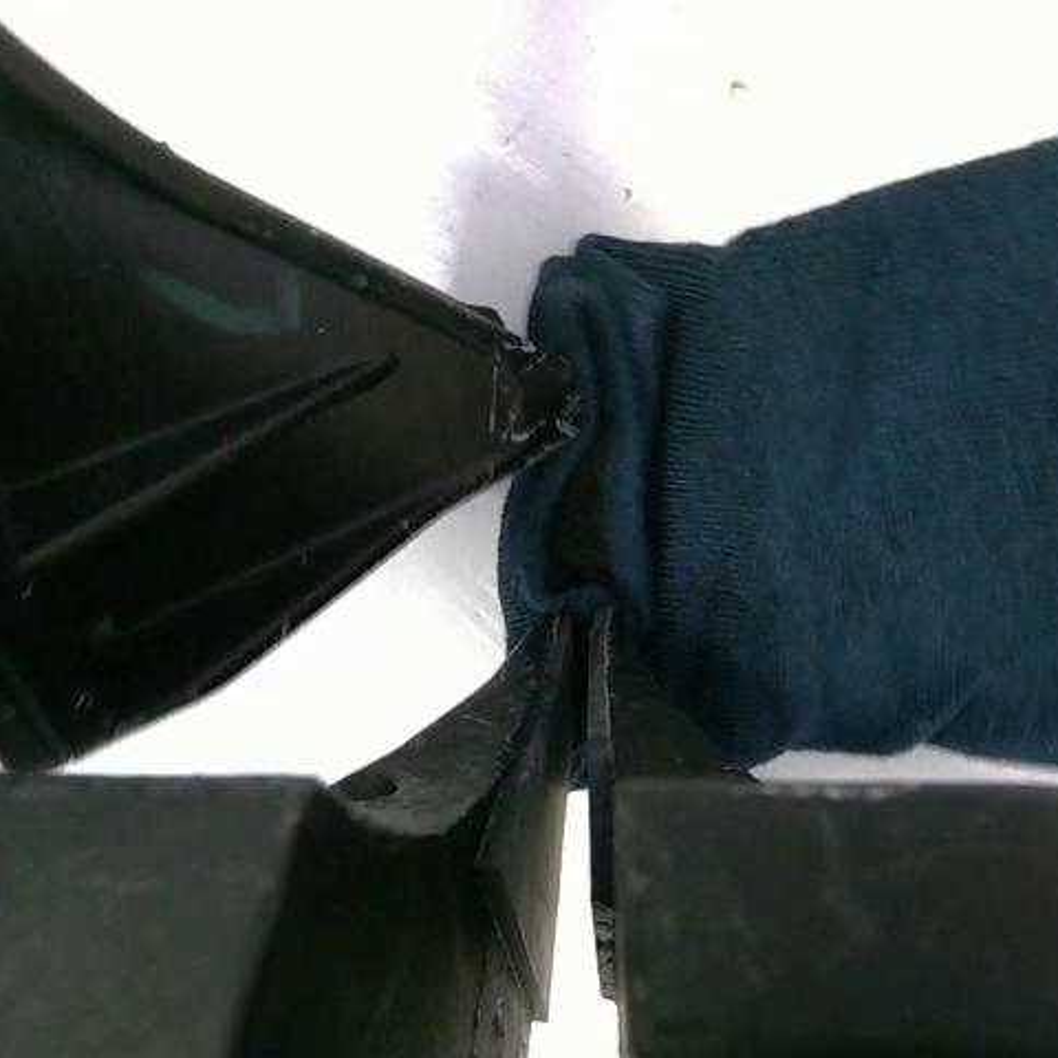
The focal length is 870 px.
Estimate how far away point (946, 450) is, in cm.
12.0
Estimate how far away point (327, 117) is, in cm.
16.4
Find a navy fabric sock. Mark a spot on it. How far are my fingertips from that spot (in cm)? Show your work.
Where the fingertips would meet: pixel (584, 632), depth ≈ 14.9 cm
Navy fabric sock: pixel (937, 452), depth ≈ 12.1 cm
Forward = object depth - fingertip depth = 12.1 - 14.9 = -2.8 cm
Right of the fingertips ≈ 5.0 cm
Down from the fingertips ≈ -2.8 cm
Distance = sqrt(forward^2 + right^2 + down^2) = sqrt((-2.8)^2 + 5.0^2 + (-2.8)^2) = 6.4 cm
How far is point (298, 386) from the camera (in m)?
0.103
